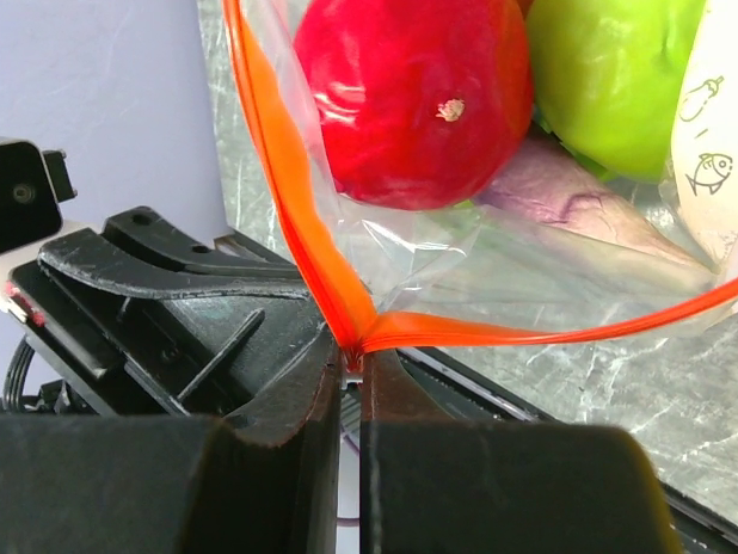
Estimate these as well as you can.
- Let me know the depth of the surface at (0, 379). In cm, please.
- 55.4 cm or so.
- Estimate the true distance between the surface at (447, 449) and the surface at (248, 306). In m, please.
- approx 0.137 m
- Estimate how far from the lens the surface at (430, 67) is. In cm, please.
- Approximately 12.9 cm.
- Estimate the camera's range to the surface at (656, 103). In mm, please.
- 152 mm, roughly.
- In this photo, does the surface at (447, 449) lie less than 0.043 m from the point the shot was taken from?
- Yes
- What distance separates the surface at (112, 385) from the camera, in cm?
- About 17.1 cm.
